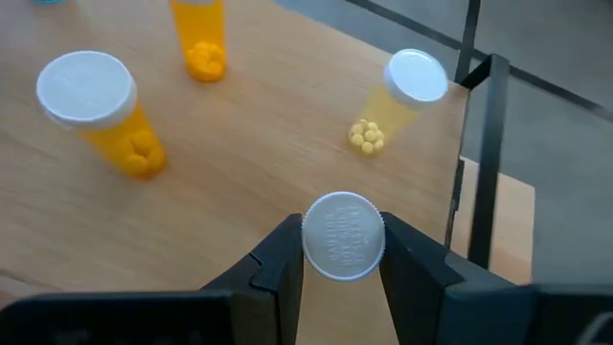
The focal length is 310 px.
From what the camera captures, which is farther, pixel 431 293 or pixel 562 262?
pixel 562 262

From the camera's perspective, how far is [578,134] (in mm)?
1656

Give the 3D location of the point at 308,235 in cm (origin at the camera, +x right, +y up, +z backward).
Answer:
(-0.1, -1.9, -9.2)

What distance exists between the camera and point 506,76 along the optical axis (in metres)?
0.181

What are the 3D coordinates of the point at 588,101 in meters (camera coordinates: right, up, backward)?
(1.602, 0.412, -1.786)

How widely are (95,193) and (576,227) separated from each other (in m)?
1.833

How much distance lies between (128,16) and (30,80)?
62 millimetres

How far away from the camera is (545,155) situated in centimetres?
154.8

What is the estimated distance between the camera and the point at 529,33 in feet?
6.220

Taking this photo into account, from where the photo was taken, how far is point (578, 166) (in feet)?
5.167

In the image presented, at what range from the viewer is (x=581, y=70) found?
1879mm

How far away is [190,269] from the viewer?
14.2cm

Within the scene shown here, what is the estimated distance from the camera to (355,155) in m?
0.181

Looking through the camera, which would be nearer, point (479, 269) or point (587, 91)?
point (479, 269)

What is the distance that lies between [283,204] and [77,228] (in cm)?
9.4

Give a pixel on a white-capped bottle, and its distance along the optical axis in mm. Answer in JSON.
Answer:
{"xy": [343, 237], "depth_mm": 92}

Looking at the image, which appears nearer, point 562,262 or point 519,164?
point 562,262

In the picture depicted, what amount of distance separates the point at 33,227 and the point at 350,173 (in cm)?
15.1
